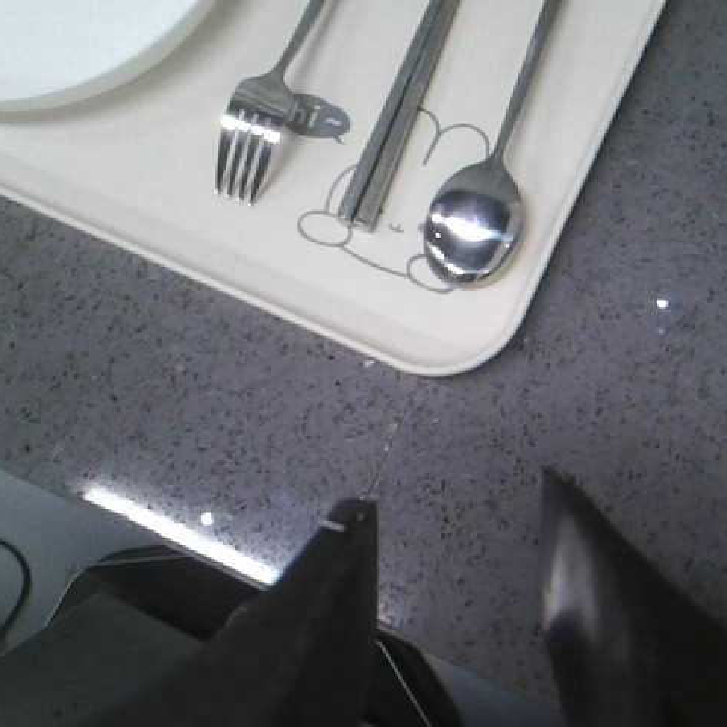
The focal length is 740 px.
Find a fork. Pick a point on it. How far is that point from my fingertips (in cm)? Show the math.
Where the fingertips would meet: pixel (467, 550), depth ≈ 11.7 cm
Fork: pixel (262, 105), depth ≈ 29.8 cm
Ahead = object depth - fingertip depth = 29.8 - 11.7 = 18.1 cm
Right of the fingertips ≈ -7.7 cm
Down from the fingertips ≈ -12.8 cm
Straight-line distance = √(ahead² + right² + down²) = √(18.1² + (-7.7)² + (-12.8)²) = 23.5 cm
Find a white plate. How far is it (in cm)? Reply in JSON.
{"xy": [40, 53], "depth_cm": 31.5}
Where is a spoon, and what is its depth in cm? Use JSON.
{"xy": [474, 218], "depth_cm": 28.5}
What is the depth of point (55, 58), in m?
0.314
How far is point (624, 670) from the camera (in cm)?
7.1
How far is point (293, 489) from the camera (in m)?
0.267
